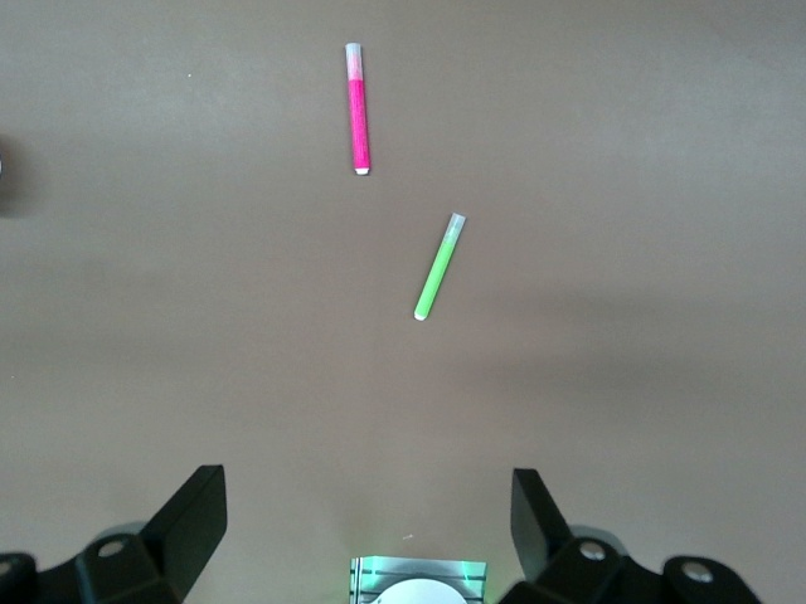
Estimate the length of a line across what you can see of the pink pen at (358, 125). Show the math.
Physical span ≈ 13.4 cm
Endpoints: (352, 43), (362, 173)
Apparent span = √((362 - 352)² + (173 - 43)²) = 130 px
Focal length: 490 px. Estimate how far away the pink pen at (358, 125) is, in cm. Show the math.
Depth = focal length · physical span / apparent span = 490 · 13.4 / 130 = 50.5 cm
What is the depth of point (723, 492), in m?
0.658
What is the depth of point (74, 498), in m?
0.659
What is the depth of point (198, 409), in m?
0.624
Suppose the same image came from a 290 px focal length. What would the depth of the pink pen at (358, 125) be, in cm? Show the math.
Depth = focal length · physical span / apparent span = 290 · 13.4 / 130 = 29.9 cm
